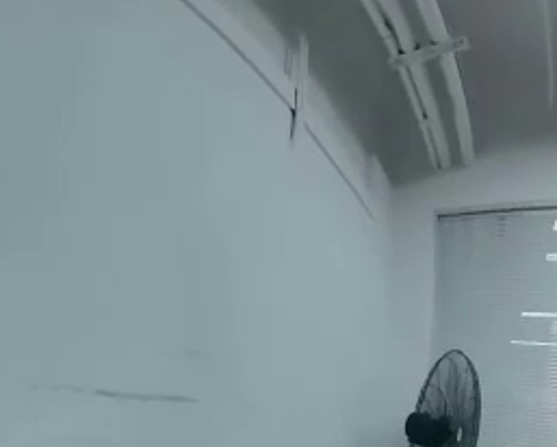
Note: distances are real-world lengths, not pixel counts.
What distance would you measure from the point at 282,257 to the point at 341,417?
849mm

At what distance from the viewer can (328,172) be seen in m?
1.538

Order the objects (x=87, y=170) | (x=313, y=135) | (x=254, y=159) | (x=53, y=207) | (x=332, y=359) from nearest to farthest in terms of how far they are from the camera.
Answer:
(x=53, y=207) < (x=87, y=170) < (x=254, y=159) < (x=332, y=359) < (x=313, y=135)

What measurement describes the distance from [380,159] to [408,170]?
25.6cm

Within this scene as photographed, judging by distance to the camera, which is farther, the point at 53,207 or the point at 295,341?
the point at 295,341

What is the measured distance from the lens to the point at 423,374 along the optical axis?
5.809 ft

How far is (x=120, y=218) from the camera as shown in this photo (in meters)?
0.622

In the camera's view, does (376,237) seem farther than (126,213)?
Yes

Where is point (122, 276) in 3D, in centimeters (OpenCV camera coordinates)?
(-30.5, 9.3, 59.6)

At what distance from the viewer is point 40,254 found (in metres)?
0.466

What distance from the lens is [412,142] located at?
251.4cm

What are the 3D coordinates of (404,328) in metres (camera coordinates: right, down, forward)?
(0.782, 0.589, 1.948)

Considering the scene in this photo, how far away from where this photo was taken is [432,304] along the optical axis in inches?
76.83

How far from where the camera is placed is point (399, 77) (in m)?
1.789

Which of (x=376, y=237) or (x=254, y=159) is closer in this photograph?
(x=254, y=159)

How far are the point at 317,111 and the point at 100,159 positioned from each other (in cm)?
115.5

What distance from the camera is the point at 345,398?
1405mm

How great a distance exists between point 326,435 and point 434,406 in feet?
1.990

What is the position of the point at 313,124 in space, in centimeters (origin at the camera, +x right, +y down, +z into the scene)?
(15.3, -42.2, 149.8)

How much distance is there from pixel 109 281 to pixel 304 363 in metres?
0.804

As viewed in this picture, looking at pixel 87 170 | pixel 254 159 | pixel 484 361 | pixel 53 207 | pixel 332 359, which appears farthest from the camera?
pixel 484 361

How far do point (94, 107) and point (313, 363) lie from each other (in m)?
1.074

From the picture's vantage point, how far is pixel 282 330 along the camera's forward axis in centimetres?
103.5
